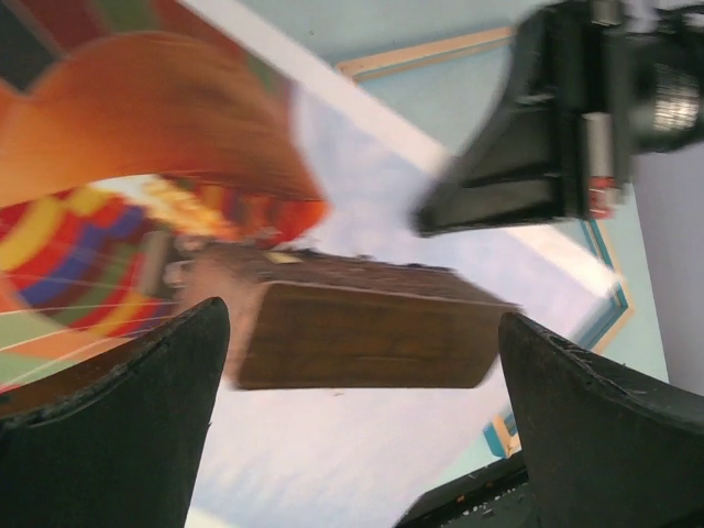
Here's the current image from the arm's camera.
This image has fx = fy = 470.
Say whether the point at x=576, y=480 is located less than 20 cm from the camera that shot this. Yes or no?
Yes
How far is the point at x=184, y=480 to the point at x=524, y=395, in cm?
9 cm
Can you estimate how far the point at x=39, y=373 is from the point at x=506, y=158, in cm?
31 cm
